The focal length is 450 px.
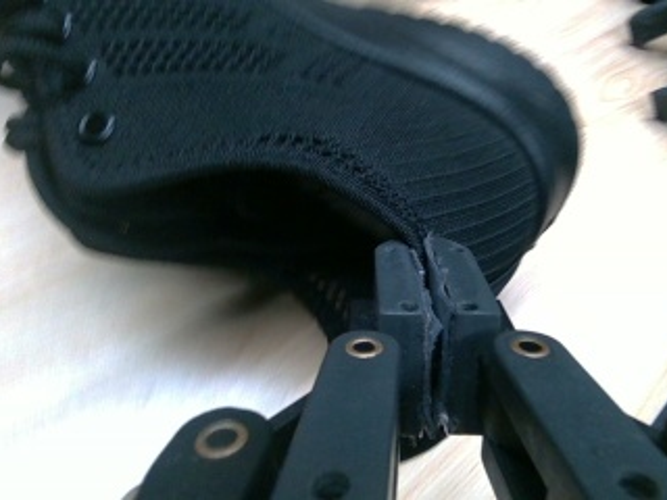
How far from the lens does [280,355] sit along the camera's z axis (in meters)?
0.174

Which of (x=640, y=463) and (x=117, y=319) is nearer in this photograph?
(x=640, y=463)

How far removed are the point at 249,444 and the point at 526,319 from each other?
164mm

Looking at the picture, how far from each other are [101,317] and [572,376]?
16.5 centimetres

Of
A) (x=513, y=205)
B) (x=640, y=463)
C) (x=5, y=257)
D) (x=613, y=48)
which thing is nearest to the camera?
(x=640, y=463)

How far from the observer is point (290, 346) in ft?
0.579

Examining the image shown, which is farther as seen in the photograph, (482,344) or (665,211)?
(665,211)

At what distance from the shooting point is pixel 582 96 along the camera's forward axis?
283 millimetres

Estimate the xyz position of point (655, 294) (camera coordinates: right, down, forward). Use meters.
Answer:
(0.155, 0.022, 0.205)

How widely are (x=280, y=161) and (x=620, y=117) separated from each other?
27.2 cm

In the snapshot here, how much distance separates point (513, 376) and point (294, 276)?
9.0 centimetres

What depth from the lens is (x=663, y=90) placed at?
0.865 ft

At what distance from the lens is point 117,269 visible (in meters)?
0.186

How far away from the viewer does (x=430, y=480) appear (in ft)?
0.506

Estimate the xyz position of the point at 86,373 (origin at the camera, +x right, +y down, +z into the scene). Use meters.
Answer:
(-0.085, 0.043, 0.164)

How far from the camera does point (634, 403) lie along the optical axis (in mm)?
175

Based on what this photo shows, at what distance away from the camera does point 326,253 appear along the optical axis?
0.141m

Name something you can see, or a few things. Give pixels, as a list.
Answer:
- shoe [294, 126]
